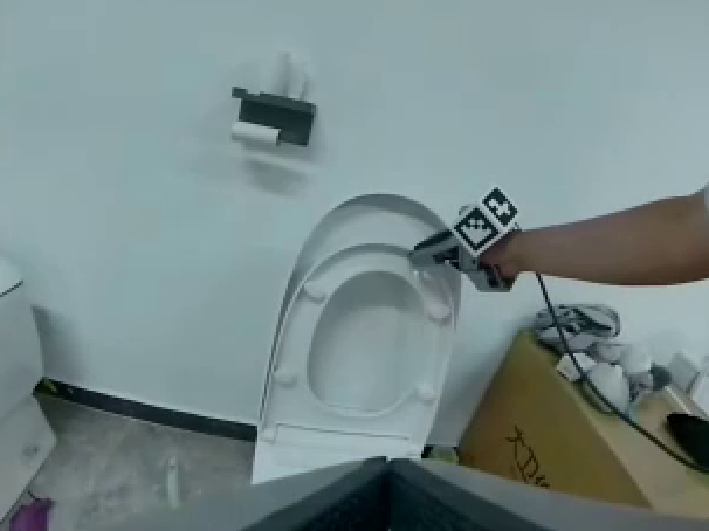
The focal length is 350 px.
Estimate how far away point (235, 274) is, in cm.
93.6
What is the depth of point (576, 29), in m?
0.732
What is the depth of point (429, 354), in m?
0.745
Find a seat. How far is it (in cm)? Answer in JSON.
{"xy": [314, 356], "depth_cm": 76.0}
